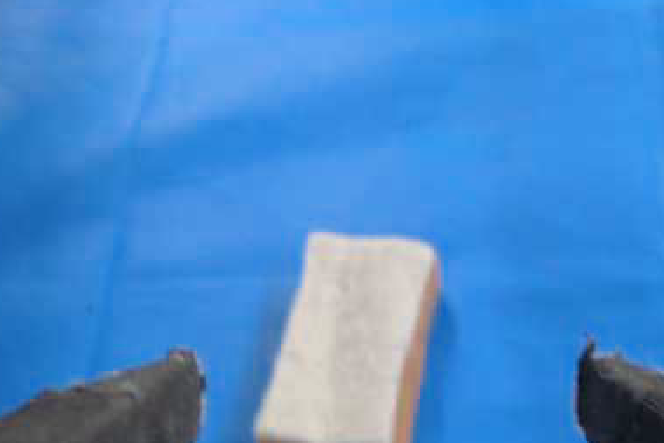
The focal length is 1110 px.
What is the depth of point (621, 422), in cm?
14.2
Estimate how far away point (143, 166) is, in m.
0.556
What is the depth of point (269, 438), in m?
0.423
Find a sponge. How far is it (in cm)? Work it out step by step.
Location: (335, 417)
Opposite edges: (281, 346), (422, 371)
Apparent size = √((422 − 281)² + (371 − 346)²) = 143 px
True size ≈ 5.9 cm
Distance from the camera = focal length × true size ÷ apparent size = 1110 × 5.9 ÷ 143 = 45.8 cm
